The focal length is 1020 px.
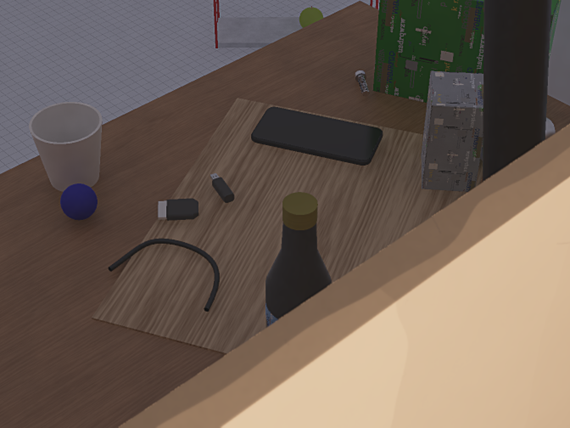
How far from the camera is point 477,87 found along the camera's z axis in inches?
46.67

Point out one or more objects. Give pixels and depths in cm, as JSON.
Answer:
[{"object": "phone", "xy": [317, 136], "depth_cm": 130.5}, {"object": "plug", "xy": [178, 209], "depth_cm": 119.2}, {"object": "box", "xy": [452, 132], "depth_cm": 117.8}]

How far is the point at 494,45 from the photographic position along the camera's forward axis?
30.87 inches

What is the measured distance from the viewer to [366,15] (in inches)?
61.40

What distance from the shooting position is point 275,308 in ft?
2.983

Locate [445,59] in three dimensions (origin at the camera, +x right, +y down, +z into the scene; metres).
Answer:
(0.209, -0.202, 1.328)

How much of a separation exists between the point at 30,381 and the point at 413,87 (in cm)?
65.4

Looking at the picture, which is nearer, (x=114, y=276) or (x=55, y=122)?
(x=114, y=276)

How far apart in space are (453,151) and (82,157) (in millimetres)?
436

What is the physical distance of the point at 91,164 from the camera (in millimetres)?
1215

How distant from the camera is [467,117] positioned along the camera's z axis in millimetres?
1163

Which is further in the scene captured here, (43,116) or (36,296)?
(43,116)

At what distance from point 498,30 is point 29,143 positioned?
7.428ft

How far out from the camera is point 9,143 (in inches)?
112.55

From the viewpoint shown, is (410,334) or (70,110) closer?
(410,334)

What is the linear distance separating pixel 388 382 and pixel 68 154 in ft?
2.898

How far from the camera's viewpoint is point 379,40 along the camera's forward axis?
134.9 cm

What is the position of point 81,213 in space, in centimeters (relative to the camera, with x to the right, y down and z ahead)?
(-23.5, 0.0, 117.2)
